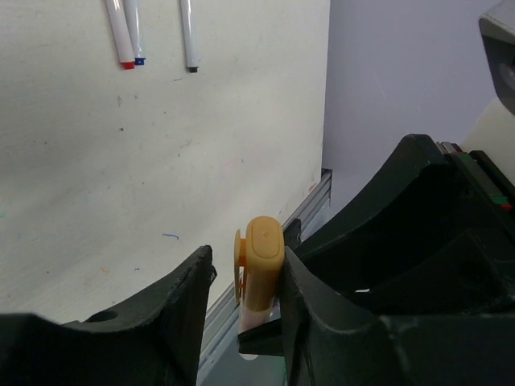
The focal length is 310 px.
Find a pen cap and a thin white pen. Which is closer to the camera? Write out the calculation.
Pen cap: at (258, 252), depth ≈ 11.8 cm
Thin white pen: at (188, 24), depth ≈ 26.4 cm
Comparison: 11.8 < 26.4
Closer: pen cap
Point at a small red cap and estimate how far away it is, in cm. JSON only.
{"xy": [127, 64], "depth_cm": 22.2}
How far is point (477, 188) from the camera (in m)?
0.112
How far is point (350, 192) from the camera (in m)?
0.745
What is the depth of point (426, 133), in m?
0.608
